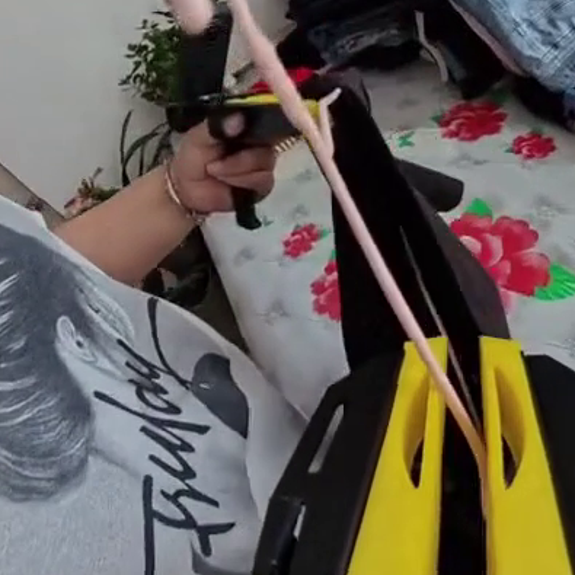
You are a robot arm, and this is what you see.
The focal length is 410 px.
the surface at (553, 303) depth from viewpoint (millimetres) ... 427
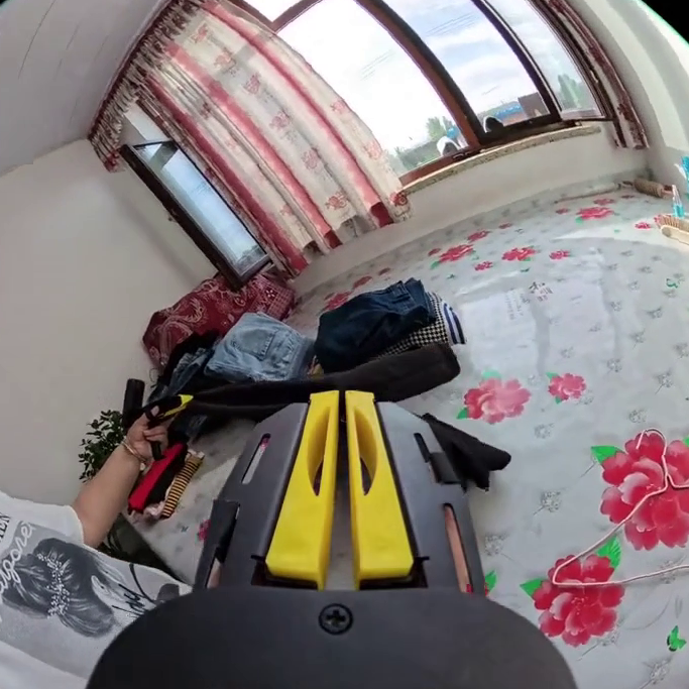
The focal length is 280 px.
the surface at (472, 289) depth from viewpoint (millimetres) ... 1036
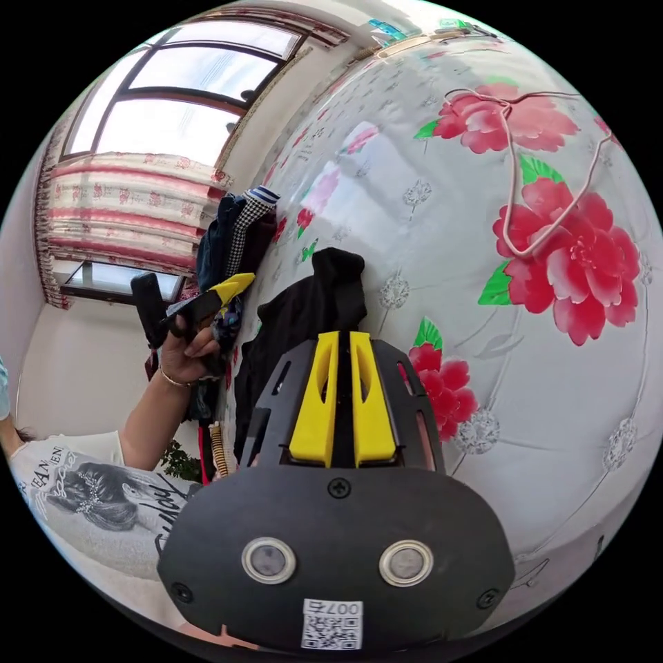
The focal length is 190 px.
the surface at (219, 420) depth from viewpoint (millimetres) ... 972
